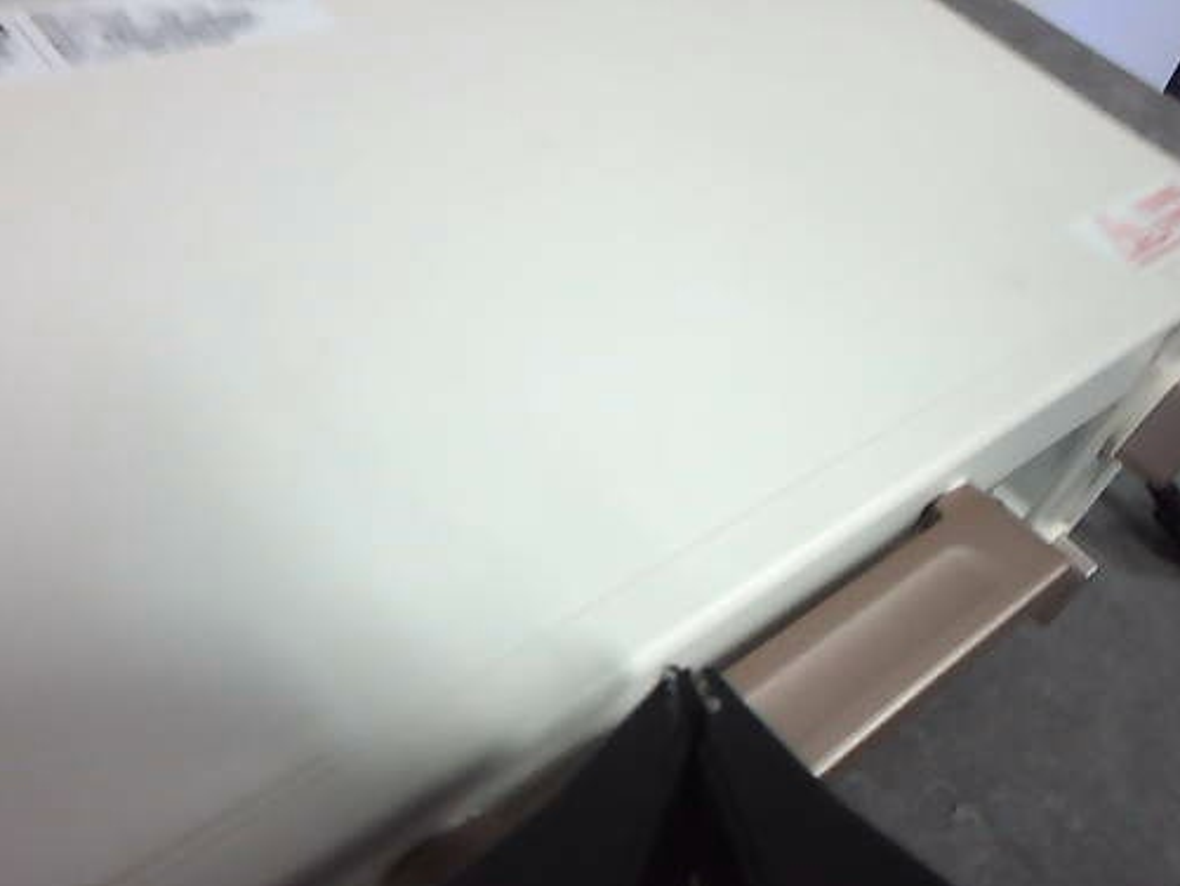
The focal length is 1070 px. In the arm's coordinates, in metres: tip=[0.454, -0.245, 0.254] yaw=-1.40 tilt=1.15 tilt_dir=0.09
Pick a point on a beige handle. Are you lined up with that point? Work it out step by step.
Beige handle: at (933, 618)
Spot straight below the gripper: (662, 852)
Error right in the image ≈ 0.050 m
Error up in the image ≈ 0.053 m
Image right, in the arm's axes = (cos(yaw), sin(yaw)) = (cos(-1.40), sin(-1.40)) = (0.170, -0.985)
Image up, in the arm's axes = (-sin(yaw), cos(yaw)) = (0.985, 0.170)
Move = error right * image right + error up * image up = 0.050 * (0.170, -0.985) + 0.053 * (0.985, 0.170) = (0.061, -0.040) m
Target = tip + move = (0.454, -0.245) + (0.061, -0.040) = (0.515, -0.285) m
Length of the move = sqrt(0.061^2 + (-0.040)^2) = 0.073 m
Lined up (within 0.02 m)? 0.073 >= 0.02, so no
